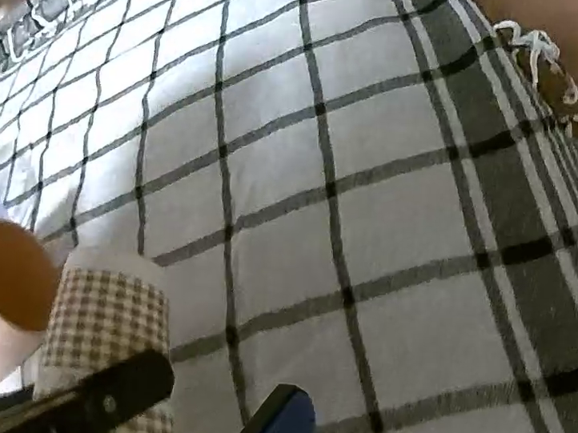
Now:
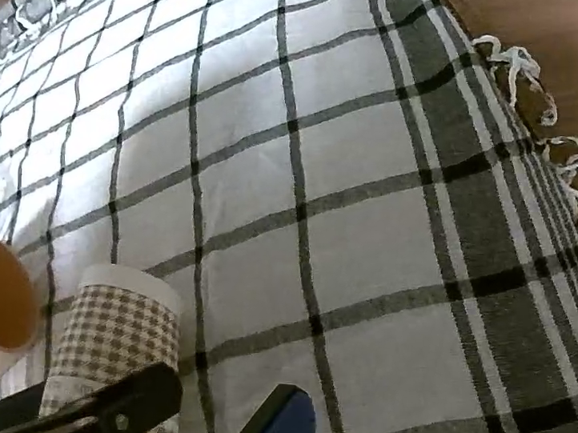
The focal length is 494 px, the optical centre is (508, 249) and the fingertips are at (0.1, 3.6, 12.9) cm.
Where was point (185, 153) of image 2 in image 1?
[211, 137]
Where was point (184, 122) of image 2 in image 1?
[209, 109]
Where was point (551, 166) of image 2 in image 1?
[574, 142]
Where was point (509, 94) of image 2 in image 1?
[531, 75]
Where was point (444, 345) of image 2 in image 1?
[474, 313]
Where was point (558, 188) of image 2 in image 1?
out of view
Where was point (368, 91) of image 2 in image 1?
[393, 75]
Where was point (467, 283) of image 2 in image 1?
[496, 253]
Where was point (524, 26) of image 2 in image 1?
[541, 11]
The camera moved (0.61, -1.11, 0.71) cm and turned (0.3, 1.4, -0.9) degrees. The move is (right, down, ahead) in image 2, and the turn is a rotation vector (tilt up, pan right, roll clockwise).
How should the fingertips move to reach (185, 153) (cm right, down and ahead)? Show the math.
Same point in image 1: (211, 137)
Lens distortion: too large to triangulate
Estimated depth ≈ 22.7 cm
Right of the camera ≈ -17.9 cm
Down from the camera ≈ -5.3 cm
Offset = (right, down, depth) - fingertips = (-17.9, -5.3, 22.7) - (0.1, 3.6, 12.9) = (-18.0, -8.9, 9.8) cm
Between the fingers? no
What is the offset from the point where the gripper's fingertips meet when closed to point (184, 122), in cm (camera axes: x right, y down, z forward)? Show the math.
Same point in image 1: (209, 109)
Lens distortion: too large to triangulate
Estimated depth ≈ 23.5 cm
Right of the camera ≈ -18.9 cm
Down from the camera ≈ -7.4 cm
Offset = (right, down, depth) - fingertips = (-18.9, -7.4, 23.5) - (0.1, 3.6, 12.9) = (-19.0, -11.0, 10.6) cm
Between the fingers? no
